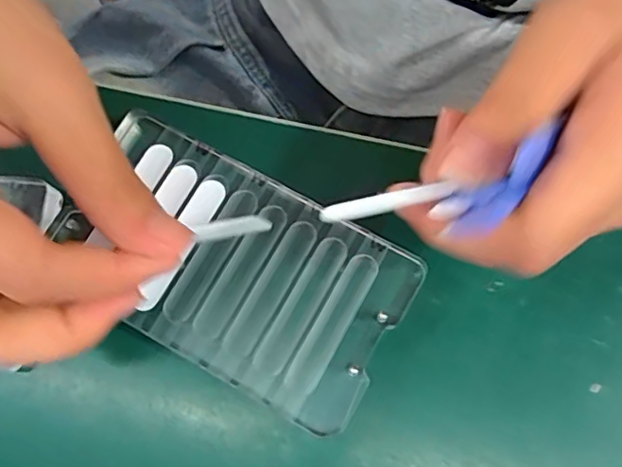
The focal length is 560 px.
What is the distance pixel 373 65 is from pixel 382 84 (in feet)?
0.038

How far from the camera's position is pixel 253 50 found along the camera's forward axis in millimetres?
384

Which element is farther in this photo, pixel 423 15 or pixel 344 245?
pixel 423 15

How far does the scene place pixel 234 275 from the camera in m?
0.194

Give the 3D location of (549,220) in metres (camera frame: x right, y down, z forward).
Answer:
(0.057, -0.003, 0.135)

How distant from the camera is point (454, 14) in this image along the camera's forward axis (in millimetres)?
296

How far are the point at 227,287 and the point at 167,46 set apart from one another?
0.827 feet

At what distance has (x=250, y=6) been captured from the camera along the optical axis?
0.388 meters

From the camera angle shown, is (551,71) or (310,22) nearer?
(551,71)

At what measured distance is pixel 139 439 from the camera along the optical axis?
190 millimetres

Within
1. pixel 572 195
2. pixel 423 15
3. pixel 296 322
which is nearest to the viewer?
pixel 572 195

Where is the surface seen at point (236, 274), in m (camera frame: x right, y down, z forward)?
(-0.026, 0.014, 0.195)

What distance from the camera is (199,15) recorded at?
1.321 ft

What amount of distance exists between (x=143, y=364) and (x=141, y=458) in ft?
0.103

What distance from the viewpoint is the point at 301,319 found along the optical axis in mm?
190

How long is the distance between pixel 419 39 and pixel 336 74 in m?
0.054

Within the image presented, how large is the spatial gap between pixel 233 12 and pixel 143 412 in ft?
0.969

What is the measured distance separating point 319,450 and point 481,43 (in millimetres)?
228

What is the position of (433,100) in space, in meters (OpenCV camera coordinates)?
(0.071, -0.077, 0.326)

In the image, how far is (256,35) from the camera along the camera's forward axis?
385mm

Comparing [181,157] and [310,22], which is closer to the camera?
[181,157]

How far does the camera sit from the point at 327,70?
0.334m

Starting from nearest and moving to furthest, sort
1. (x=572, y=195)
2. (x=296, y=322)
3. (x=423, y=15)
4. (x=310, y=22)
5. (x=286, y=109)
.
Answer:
(x=572, y=195) → (x=296, y=322) → (x=423, y=15) → (x=310, y=22) → (x=286, y=109)
